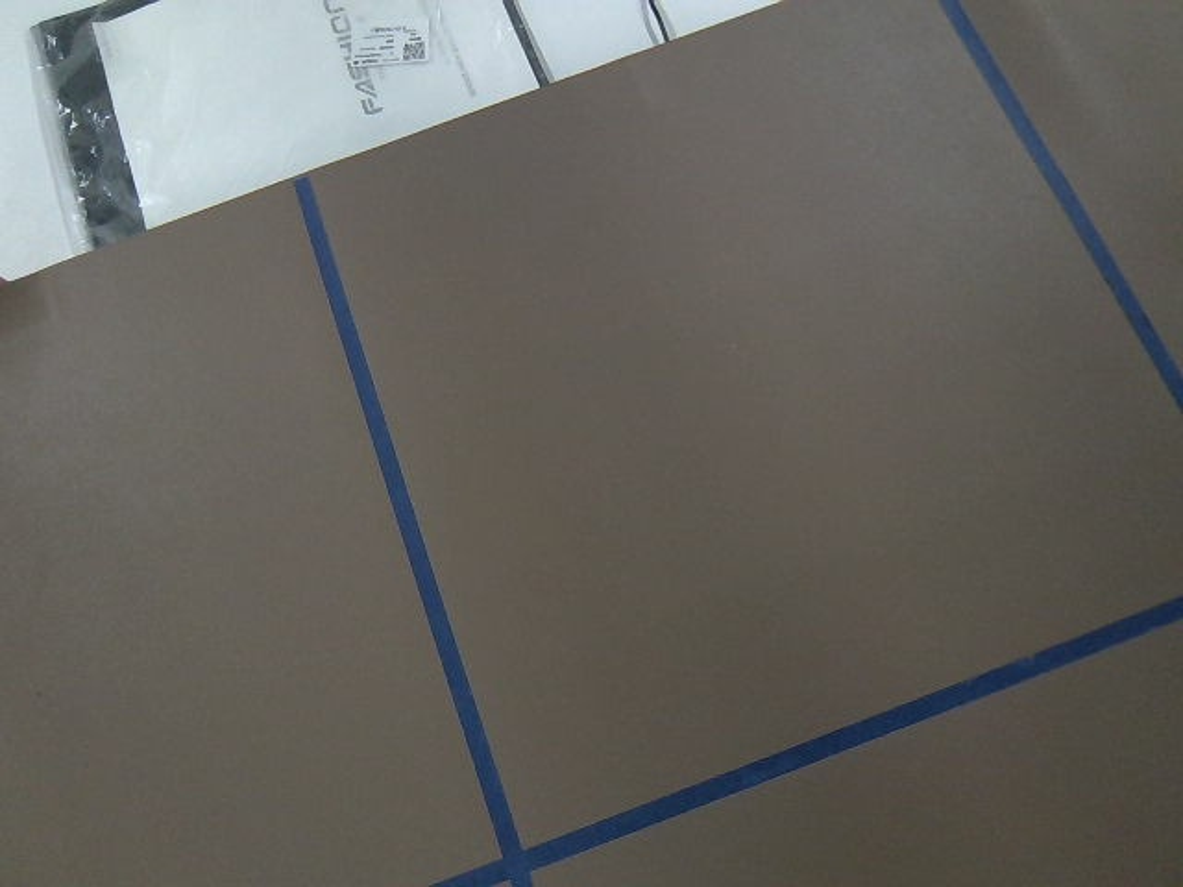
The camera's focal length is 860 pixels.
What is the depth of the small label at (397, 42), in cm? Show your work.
True span ≈ 5.7 cm
Edges: (354, 47), (427, 39)
Span in pixels = √((427 − 354)² + (47 − 39)²) = 73 px
Distance = focal length × true span / span in pixels = 860 × 5.7 / 73 = 67.2 cm
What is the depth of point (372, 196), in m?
0.506
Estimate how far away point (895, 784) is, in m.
0.406
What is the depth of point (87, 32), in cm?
67.7
